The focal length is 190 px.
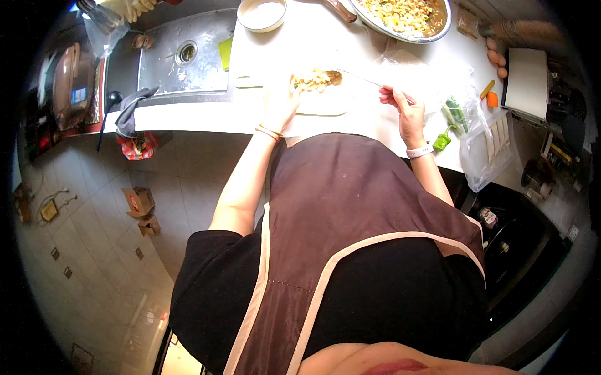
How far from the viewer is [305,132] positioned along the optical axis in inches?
17.20

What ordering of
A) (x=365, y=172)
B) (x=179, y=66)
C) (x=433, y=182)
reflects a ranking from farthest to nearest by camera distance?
(x=179, y=66), (x=433, y=182), (x=365, y=172)

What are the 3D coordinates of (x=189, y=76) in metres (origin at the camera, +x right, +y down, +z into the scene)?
(-0.446, -0.415, 0.540)

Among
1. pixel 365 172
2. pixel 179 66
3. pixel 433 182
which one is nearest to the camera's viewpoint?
pixel 365 172

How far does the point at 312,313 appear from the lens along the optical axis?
0.471ft

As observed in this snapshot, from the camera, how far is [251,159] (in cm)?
35.9

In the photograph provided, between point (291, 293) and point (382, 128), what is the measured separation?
1.483 ft

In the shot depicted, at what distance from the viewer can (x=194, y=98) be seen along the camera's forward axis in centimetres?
41.5

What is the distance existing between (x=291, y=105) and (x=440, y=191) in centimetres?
34.5

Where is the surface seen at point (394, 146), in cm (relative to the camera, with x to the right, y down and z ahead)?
(23.3, -10.5, 47.0)

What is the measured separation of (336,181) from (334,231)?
0.082m

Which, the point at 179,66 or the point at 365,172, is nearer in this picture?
the point at 365,172

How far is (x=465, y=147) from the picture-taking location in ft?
1.399

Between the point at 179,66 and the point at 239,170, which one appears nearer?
the point at 239,170

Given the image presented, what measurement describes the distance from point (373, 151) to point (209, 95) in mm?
425

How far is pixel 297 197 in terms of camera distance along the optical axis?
0.245 m

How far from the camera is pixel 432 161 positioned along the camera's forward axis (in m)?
0.330

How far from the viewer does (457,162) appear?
490 mm

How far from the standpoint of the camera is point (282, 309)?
145mm

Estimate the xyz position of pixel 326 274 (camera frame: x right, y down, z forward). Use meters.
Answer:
(0.018, 0.084, 0.170)

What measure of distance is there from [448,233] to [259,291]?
0.793 feet

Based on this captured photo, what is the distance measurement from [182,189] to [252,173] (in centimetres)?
135.1
